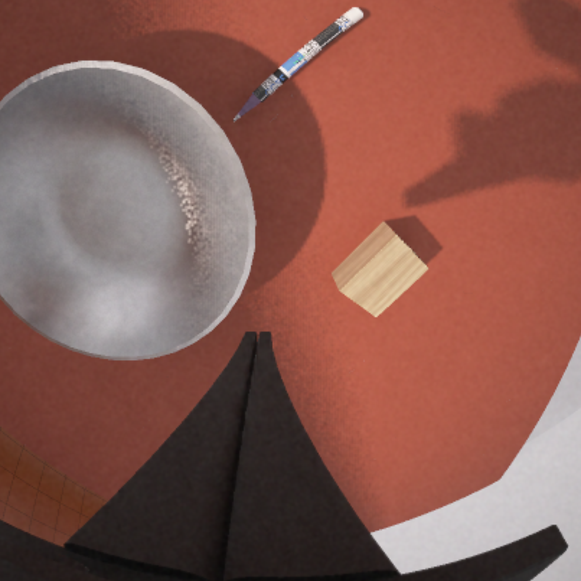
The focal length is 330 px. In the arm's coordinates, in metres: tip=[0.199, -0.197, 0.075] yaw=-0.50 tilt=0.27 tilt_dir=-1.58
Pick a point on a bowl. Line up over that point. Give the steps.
Bowl: pixel (110, 211)
Going straight down, the gripper lands at: (248, 232)
Error right in the image ≈ -0.079 m
Error up in the image ≈ 0.024 m
Image right, in the arm's axes = (cos(yaw), sin(yaw)) = (cos(-0.50), sin(-0.50)) = (0.878, -0.479)
Image up, in the arm's axes = (-sin(yaw), cos(yaw)) = (0.479, 0.878)
Move = error right * image right + error up * image up = -0.079 * (0.878, -0.479) + 0.024 * (0.479, 0.878) = (-0.058, 0.059) m
Target = tip + move = (0.199, -0.197) + (-0.058, 0.059) = (0.141, -0.138) m
Distance to move = sqrt((-0.058)^2 + 0.059^2) = 0.083 m
Lined up before moving (within 0.02 m)? 0.083 >= 0.02, so no
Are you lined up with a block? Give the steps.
Block: pixel (378, 270)
Going straight down, the gripper lands at: (248, 232)
Error right in the image ≈ 0.075 m
Error up in the image ≈ -0.019 m
Image right, in the arm's axes = (cos(yaw), sin(yaw)) = (cos(-0.50), sin(-0.50)) = (0.878, -0.479)
Image up, in the arm's axes = (-sin(yaw), cos(yaw)) = (0.479, 0.878)
Move = error right * image right + error up * image up = 0.075 * (0.878, -0.479) + (-0.019) * (0.479, 0.878) = (0.057, -0.053) m
Target = tip + move = (0.199, -0.197) + (0.057, -0.053) = (0.256, -0.250) m
Distance to move = sqrt(0.057^2 + (-0.053)^2) = 0.078 m
Lined up (within 0.02 m)? 0.078 >= 0.02, so no
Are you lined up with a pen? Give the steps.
Pen: pixel (300, 58)
Going straight down, the gripper lands at: (248, 232)
Error right in the image ≈ 0.029 m
Error up in the image ≈ 0.098 m
Image right, in the arm's axes = (cos(yaw), sin(yaw)) = (cos(-0.50), sin(-0.50)) = (0.878, -0.479)
Image up, in the arm's axes = (-sin(yaw), cos(yaw)) = (0.479, 0.878)
Move = error right * image right + error up * image up = 0.029 * (0.878, -0.479) + 0.098 * (0.479, 0.878) = (0.072, 0.072) m
Target = tip + move = (0.199, -0.197) + (0.072, 0.072) = (0.271, -0.125) m
Distance to move = sqrt(0.072^2 + 0.072^2) = 0.102 m
Lined up (within 0.02 m)? 0.102 >= 0.02, so no
